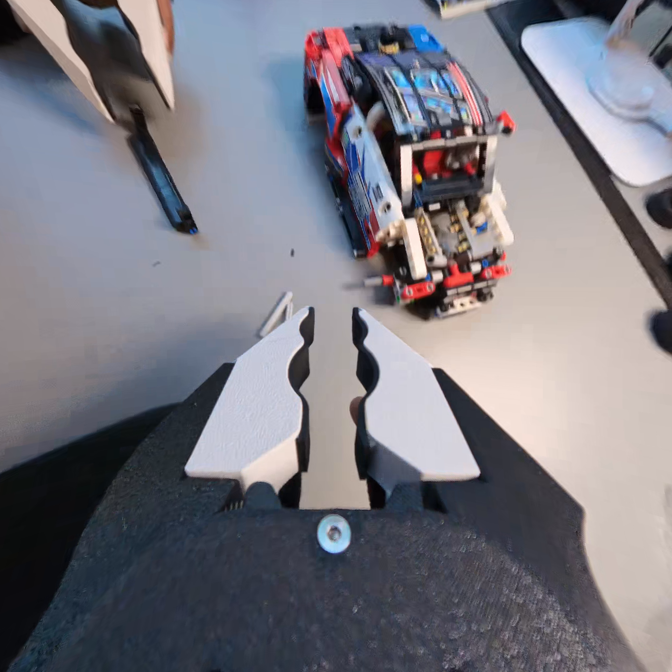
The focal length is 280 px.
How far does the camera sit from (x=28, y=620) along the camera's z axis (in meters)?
0.130

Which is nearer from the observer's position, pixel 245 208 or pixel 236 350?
pixel 236 350

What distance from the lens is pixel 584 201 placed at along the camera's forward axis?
27.5 cm

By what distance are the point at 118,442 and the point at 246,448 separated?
138 mm

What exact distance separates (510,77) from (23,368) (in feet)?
1.652

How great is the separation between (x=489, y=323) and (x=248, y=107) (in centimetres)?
27.7

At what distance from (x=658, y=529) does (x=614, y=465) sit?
5.0 centimetres

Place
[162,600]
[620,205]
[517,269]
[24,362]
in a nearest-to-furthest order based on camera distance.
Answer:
[162,600]
[24,362]
[517,269]
[620,205]

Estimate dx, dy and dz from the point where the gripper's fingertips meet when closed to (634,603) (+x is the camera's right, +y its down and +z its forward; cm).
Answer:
(19.9, 19.3, 3.6)

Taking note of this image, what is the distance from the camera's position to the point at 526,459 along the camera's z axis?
0.217ft

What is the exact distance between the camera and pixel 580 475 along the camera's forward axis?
206mm

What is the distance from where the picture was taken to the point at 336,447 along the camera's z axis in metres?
0.188

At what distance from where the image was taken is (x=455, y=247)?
201mm

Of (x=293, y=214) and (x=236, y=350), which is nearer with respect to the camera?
(x=236, y=350)

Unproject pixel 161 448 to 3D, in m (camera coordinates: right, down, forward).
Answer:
(-0.042, 0.027, 0.068)

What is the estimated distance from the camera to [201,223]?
21.4 centimetres

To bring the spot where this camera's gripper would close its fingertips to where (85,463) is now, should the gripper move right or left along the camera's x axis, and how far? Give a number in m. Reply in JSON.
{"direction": "left", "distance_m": 0.134}

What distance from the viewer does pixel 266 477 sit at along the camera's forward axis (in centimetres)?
6.7

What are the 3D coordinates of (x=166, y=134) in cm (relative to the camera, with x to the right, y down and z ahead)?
(-13.8, -16.3, 22.8)

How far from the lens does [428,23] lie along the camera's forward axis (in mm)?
310

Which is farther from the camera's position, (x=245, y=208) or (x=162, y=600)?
(x=245, y=208)

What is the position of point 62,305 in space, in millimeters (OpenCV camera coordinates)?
(-180, -20, 185)

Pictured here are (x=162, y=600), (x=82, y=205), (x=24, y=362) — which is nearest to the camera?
(x=162, y=600)

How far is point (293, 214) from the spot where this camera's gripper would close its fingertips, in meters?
0.117

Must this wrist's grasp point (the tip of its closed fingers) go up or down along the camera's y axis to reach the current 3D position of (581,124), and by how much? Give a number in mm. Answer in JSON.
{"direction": "up", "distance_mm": 209}

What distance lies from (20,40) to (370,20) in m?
0.315

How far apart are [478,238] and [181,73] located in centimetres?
28.8
